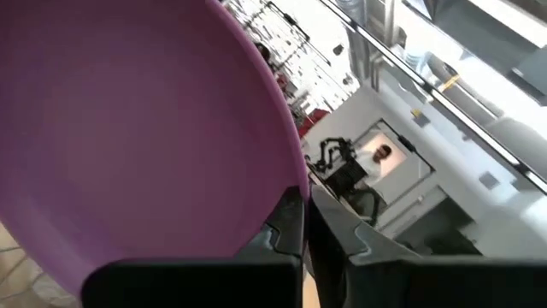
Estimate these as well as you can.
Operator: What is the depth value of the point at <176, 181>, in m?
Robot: 0.150 m
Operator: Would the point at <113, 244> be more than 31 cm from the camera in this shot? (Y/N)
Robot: N
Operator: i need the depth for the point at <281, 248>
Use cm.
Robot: 6.0 cm
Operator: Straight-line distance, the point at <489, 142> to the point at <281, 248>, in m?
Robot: 3.778 m
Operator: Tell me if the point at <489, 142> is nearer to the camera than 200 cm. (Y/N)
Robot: N
